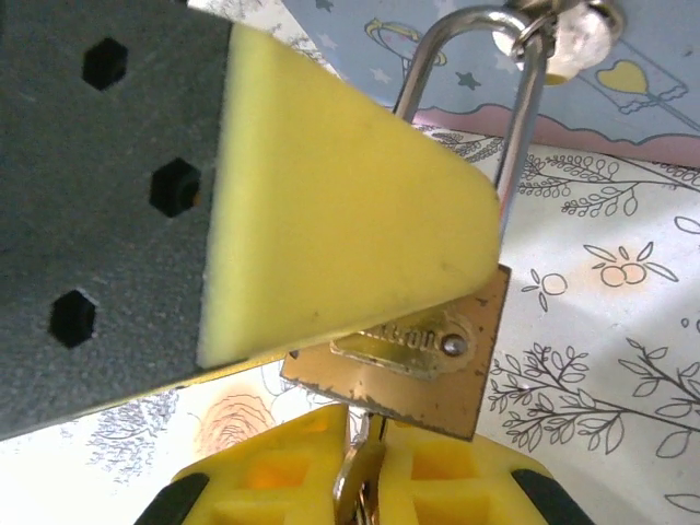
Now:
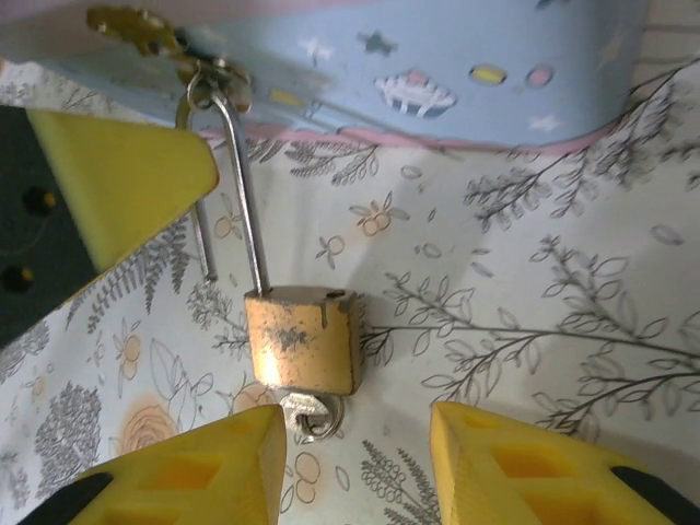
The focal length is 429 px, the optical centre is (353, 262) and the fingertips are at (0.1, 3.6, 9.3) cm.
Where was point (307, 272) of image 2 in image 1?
[507, 305]
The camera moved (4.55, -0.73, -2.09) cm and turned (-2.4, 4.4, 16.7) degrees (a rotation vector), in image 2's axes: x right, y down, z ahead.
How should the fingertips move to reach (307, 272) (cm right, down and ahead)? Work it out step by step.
Same point in image 1: (507, 305)
Lens distortion: small
Without the rotation = (507, 305) rotated by (2.4, -4.4, -16.7) degrees = (474, 246)
Disparity in x = 474 - 307 = 167 px
Pixels from centre = 474 - 353 = 121 px
Depth = (focal length × move right - pixels from centre × move ahead) / disparity = (429 × 4.55 - 121 × (-2.09)) / 167 = (1951.95 - (-252.89)) / 167 = 2204.84 / 167 = 13.2 cm
Right of the camera = (x - centre x) × depth / focal length = (307 - 353) × 13.2 / 429 = -1.4 cm
Down from the camera = (y - centre y) × depth / focal length = (272 - 262) × 13.2 / 429 = 0.3 cm
From the fingertips = (right, down, depth) - fingertips = (-1.4, 0.3, 13.2) - (0.1, 3.6, 9.3) = (-1.5, -3.3, 3.9) cm
Between the fingers? no
